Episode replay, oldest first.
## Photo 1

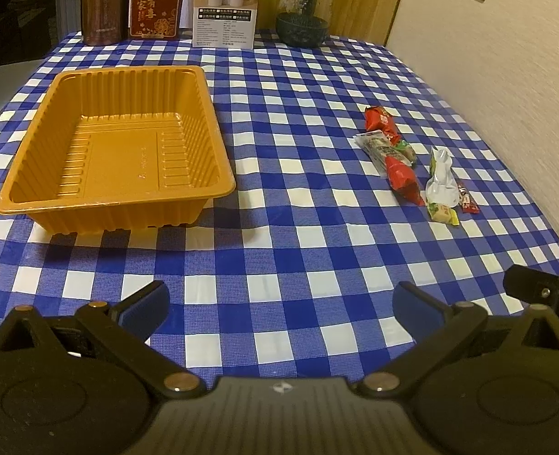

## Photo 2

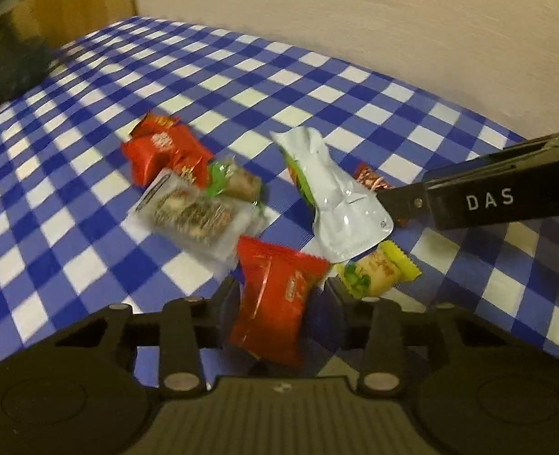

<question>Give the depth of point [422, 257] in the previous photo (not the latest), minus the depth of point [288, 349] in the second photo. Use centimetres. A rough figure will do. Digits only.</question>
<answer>20</answer>
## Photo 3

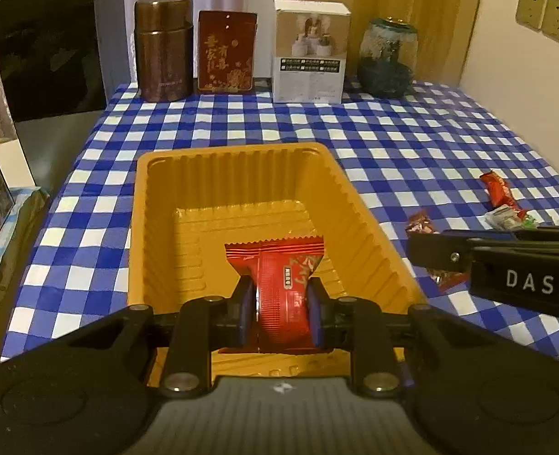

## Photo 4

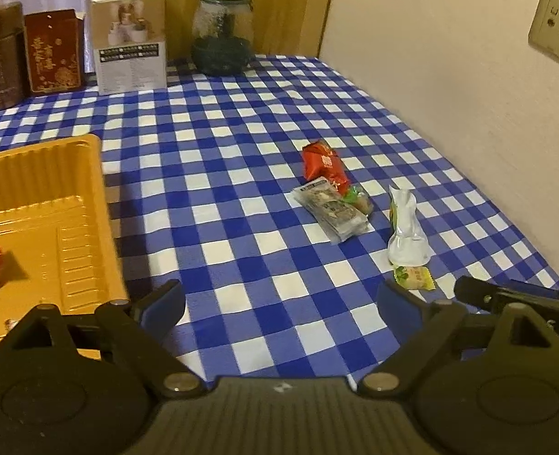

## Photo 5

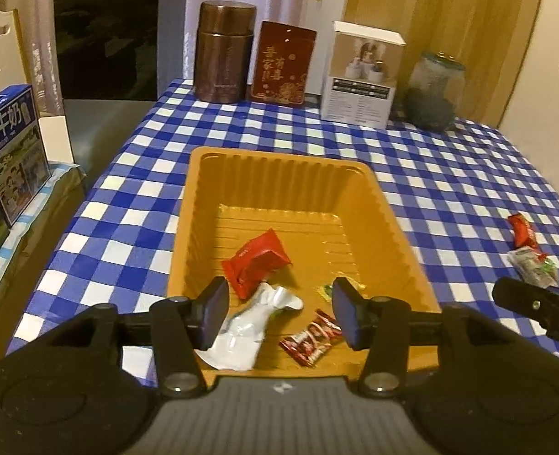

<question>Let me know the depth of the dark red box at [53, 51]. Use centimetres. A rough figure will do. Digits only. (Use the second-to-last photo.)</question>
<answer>46</answer>
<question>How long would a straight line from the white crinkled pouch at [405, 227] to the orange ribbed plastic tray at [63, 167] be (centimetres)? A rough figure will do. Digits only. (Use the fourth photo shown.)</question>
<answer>39</answer>
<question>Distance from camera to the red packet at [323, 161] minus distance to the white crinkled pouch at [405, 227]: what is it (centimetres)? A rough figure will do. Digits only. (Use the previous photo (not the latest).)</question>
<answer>6</answer>
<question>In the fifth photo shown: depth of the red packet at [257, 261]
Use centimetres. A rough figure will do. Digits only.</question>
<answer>31</answer>
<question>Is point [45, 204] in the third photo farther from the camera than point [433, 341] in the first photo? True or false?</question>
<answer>true</answer>
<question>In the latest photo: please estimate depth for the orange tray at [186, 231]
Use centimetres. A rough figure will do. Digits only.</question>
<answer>28</answer>
